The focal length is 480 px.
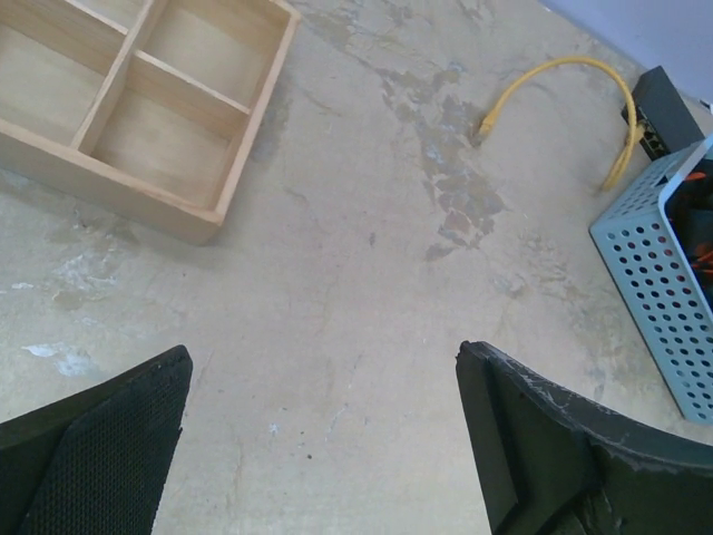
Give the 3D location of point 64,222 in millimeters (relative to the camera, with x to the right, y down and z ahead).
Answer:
(-166, -26, 270)

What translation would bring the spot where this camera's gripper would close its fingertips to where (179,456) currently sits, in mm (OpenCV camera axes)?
(-97, 85, 132)

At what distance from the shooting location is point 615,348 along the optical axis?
514 mm

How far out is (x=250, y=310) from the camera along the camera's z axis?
31.8cm

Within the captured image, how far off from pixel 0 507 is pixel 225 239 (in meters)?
0.26

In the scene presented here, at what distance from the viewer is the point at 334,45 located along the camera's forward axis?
391mm

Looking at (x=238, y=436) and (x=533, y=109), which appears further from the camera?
(x=533, y=109)

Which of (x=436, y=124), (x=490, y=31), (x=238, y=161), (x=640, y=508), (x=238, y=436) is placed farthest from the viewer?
(x=490, y=31)

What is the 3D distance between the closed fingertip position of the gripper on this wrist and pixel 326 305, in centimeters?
19.9

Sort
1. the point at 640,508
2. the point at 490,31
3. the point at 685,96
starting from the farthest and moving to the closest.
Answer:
the point at 685,96 > the point at 490,31 > the point at 640,508

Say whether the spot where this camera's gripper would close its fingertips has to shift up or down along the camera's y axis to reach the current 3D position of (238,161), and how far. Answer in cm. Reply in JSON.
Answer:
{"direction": "up", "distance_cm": 8.7}

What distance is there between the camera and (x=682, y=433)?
553 mm

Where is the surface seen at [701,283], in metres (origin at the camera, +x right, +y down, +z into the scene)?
(0.386, 0.018, 0.530)

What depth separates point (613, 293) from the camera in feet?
1.74

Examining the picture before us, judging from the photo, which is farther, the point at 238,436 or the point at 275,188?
the point at 275,188

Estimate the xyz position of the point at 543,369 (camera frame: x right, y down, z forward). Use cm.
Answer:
(17.7, 9.7, 45.2)

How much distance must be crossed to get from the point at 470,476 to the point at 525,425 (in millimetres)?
317

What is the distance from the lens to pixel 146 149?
0.30 meters

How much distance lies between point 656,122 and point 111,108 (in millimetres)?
617

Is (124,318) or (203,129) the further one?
(203,129)

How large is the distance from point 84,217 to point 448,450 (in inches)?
12.15

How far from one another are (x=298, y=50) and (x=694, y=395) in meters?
0.55

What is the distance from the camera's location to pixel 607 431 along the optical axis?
8.1cm

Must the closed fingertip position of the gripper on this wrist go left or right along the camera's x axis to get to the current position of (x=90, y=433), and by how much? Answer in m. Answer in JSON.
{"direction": "left", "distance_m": 0.044}

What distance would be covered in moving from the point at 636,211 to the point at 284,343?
380mm

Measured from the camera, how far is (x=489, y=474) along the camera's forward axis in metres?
0.13

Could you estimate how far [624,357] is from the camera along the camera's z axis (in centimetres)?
51.9
